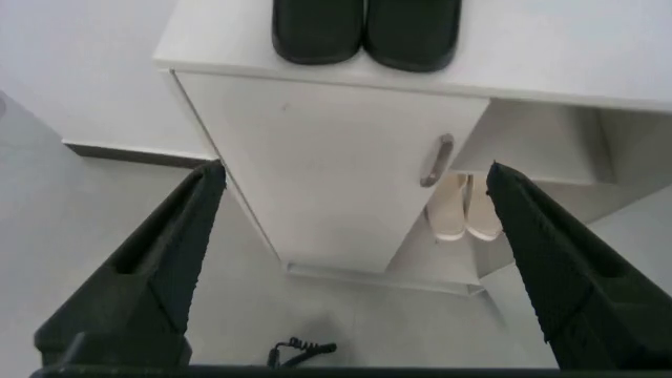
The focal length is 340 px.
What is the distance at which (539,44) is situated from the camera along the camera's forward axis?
1.070 feet

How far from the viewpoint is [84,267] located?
3.289ft

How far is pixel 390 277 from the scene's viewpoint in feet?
3.463

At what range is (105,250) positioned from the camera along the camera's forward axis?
1012 mm

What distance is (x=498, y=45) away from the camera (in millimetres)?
328

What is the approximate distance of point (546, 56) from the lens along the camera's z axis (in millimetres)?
321
